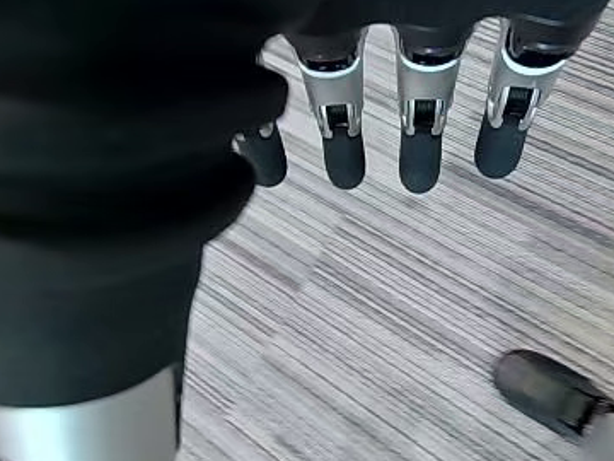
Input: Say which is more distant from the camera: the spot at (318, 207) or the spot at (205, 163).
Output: The spot at (318, 207)
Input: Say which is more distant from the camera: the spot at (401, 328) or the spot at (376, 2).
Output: The spot at (401, 328)
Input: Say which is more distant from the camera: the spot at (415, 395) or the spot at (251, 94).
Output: The spot at (415, 395)
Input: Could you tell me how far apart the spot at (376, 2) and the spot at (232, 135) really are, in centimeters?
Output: 3.5 cm
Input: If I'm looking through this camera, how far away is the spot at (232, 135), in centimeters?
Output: 6.9 cm
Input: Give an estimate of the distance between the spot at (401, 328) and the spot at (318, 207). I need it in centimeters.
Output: 19.3 cm
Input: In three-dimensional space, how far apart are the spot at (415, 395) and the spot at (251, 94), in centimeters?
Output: 57.3 cm
